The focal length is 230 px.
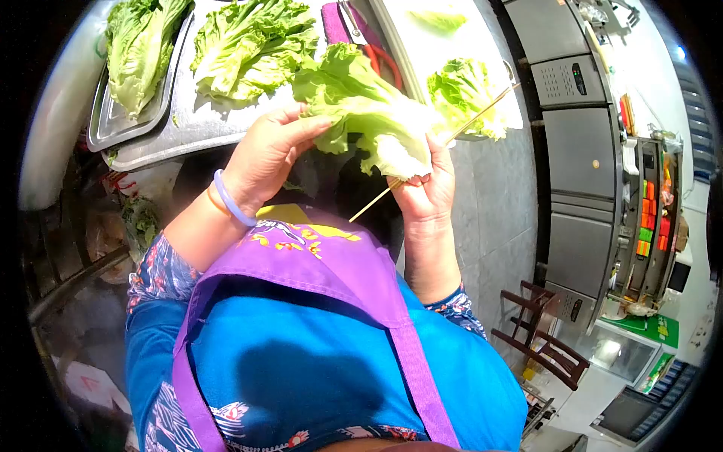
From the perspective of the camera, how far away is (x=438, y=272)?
1.003 feet

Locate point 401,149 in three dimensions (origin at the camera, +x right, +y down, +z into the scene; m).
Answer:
(0.031, -0.083, 0.233)

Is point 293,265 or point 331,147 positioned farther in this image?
point 331,147

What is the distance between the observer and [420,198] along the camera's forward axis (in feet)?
0.860

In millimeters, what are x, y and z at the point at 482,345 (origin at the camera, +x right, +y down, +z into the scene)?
(119, 125, 206)

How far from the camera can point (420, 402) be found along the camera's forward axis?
13.8cm

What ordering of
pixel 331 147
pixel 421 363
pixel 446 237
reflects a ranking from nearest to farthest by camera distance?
pixel 421 363 → pixel 331 147 → pixel 446 237

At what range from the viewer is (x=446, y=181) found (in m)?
0.254

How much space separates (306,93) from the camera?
0.668 feet

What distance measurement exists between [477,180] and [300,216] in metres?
1.162

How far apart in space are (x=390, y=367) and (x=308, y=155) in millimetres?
843

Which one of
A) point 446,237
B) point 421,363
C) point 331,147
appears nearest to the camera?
point 421,363

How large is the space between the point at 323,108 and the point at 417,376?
10.15 inches

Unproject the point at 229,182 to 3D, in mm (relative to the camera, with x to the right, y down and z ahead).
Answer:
(-135, -44, 187)

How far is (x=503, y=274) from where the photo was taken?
1.597 metres

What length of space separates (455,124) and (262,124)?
263 mm

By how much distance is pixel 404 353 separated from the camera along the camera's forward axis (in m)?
0.171

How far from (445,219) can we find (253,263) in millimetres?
220

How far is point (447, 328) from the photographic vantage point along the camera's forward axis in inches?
8.53

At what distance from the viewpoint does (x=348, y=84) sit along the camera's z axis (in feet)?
0.679

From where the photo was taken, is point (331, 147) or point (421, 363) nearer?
point (421, 363)

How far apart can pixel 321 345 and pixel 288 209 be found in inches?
11.77
